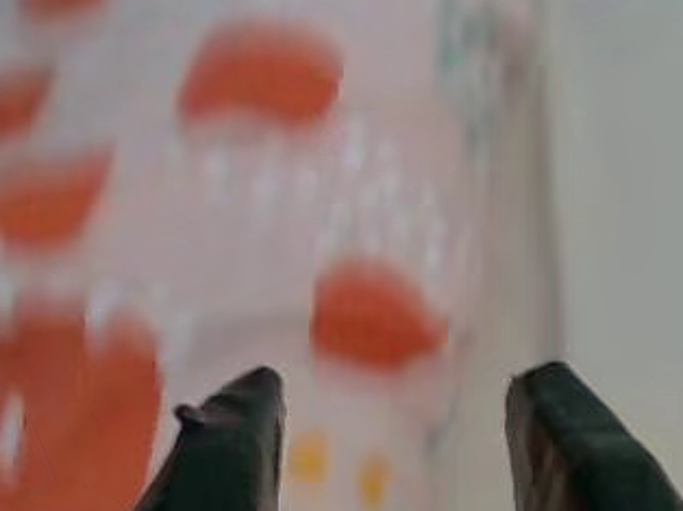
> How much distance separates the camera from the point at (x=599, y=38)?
50.9 centimeters.
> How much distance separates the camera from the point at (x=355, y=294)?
28.1 centimeters.
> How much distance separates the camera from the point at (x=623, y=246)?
40.7 centimeters.
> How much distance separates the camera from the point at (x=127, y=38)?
32.7 centimeters.
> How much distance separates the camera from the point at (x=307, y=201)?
29.1 centimeters.
